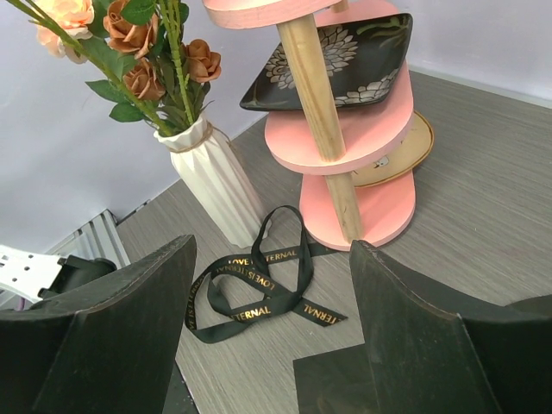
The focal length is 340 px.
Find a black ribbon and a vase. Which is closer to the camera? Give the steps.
Black ribbon: at (250, 267), depth ≈ 53.2 cm
Vase: at (205, 163), depth ≈ 43.5 cm
Compare the depths: 43.5 < 53.2
Answer: vase
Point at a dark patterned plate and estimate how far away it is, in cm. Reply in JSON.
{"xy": [365, 51], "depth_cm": 44.2}
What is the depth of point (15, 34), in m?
0.54
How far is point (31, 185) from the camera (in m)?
0.67
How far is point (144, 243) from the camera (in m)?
0.66
